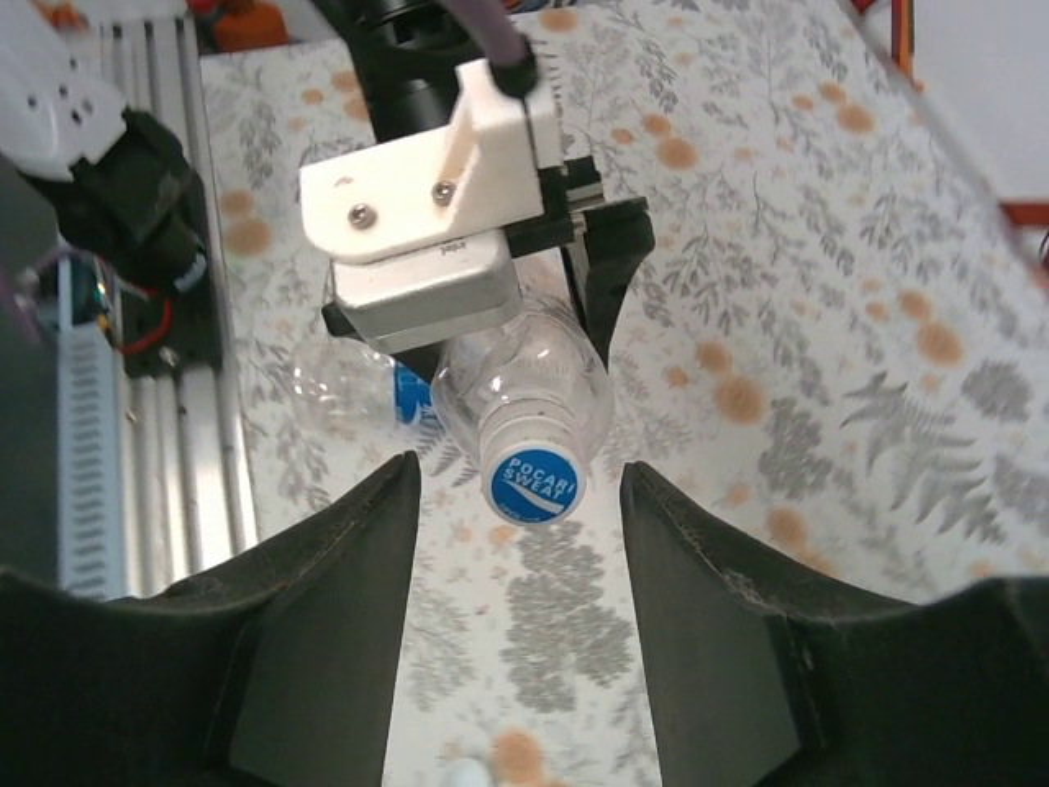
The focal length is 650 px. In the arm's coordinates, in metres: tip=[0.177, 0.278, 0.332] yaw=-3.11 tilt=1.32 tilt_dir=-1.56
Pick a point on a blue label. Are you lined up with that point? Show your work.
Blue label: pixel (533, 482)
Going straight down, the gripper lands at: (513, 516)
Error right in the picture ≈ 0.005 m
Error up in the picture ≈ 0.008 m
Picture right, in the arm's axes = (cos(yaw), sin(yaw)) = (cos(-3.11), sin(-3.11)) = (-1.000, -0.032)
Picture up, in the arm's axes = (-sin(yaw), cos(yaw)) = (0.032, -1.000)
Move = error right * picture right + error up * picture up = 0.005 * (-1.000, -0.032) + 0.008 * (0.032, -1.000) = (-0.005, -0.008) m
New position = tip + move = (0.177, 0.278) + (-0.005, -0.008) = (0.172, 0.270) m
Distance to move = sqrt((-0.005)^2 + (-0.008)^2) = 0.009 m
Lined up (within 0.02 m)? 0.009 < 0.02, so yes
